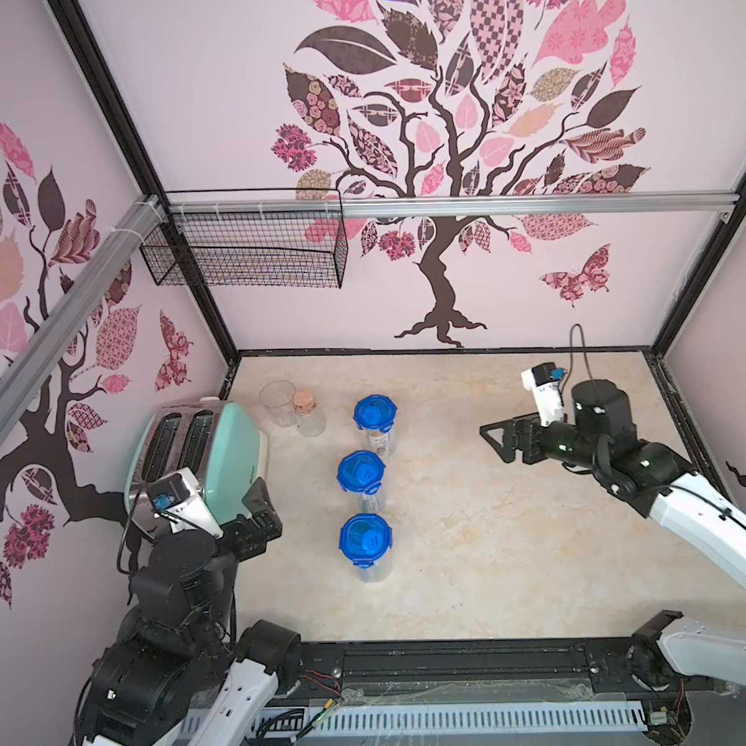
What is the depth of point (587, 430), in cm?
59.3
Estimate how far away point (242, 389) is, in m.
1.16
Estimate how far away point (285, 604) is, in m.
0.83
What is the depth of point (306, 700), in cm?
72.9
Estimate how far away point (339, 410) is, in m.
1.12
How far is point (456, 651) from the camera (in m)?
0.79
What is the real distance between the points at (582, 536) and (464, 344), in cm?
59.4
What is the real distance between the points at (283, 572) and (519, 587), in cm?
45.1
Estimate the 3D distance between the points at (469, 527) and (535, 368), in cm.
40.3
